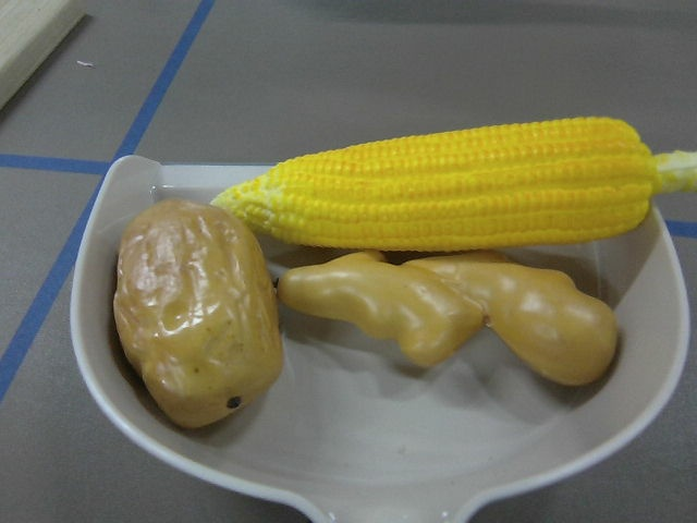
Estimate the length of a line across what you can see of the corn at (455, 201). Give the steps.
Actual size: about 4.5 cm
Edge pixels: (450, 132), (460, 249)
Size in the image = sqrt((460 - 450)^2 + (249 - 132)^2) = 117 px
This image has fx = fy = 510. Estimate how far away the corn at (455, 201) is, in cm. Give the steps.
Depth = focal length * actual size / size in the image = 510 * 4.5 / 117 = 19.6 cm
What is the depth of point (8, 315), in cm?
23.7
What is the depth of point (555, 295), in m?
0.183
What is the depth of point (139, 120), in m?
0.312
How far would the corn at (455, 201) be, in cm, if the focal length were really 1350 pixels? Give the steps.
Depth = focal length * actual size / size in the image = 1350 * 4.5 / 117 = 51.9 cm
